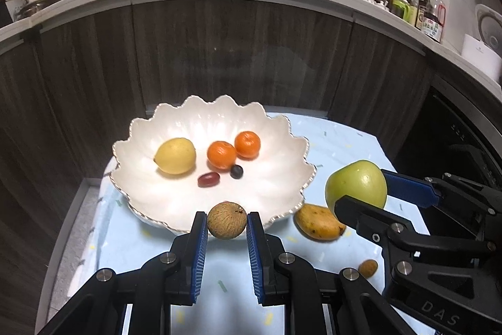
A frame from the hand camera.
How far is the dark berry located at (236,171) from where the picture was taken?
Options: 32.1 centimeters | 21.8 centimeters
32.1 centimeters
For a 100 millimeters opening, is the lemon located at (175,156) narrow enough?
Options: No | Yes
Yes
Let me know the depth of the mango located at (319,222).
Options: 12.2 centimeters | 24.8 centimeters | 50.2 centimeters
24.8 centimeters
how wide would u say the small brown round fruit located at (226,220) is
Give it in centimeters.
2.2 centimeters.
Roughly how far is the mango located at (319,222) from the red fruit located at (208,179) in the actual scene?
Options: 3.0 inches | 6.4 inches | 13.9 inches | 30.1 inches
6.4 inches
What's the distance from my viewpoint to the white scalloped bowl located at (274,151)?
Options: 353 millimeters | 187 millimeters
353 millimeters
